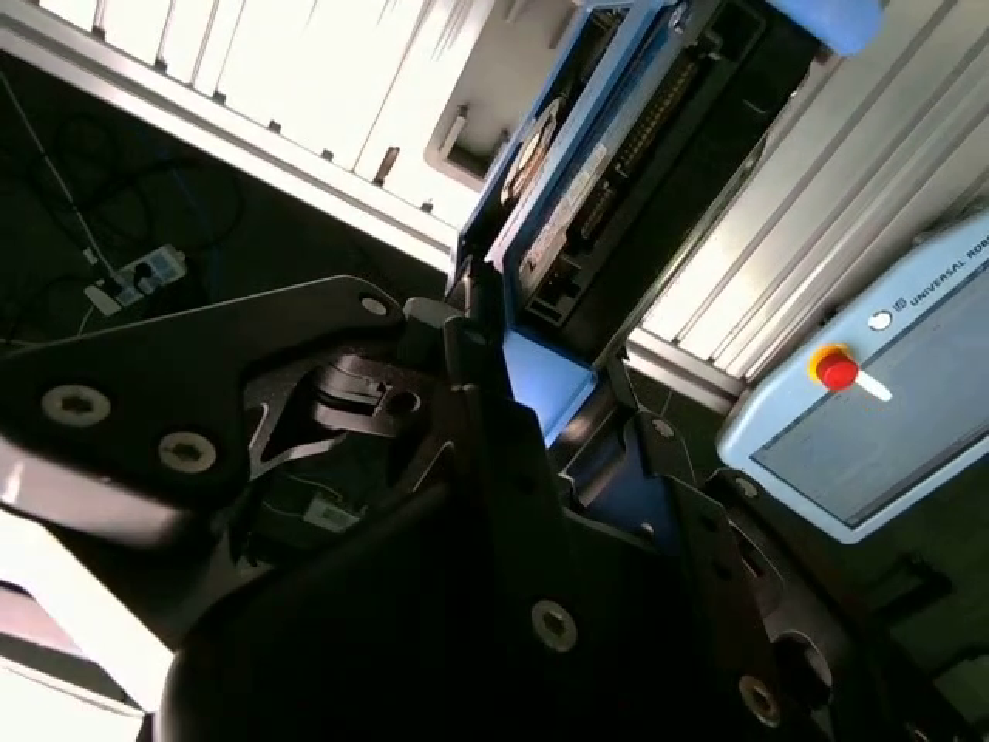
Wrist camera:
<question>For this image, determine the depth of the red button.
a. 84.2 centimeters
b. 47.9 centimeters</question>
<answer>b</answer>
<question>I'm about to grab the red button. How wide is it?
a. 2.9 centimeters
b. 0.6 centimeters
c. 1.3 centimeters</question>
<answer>a</answer>
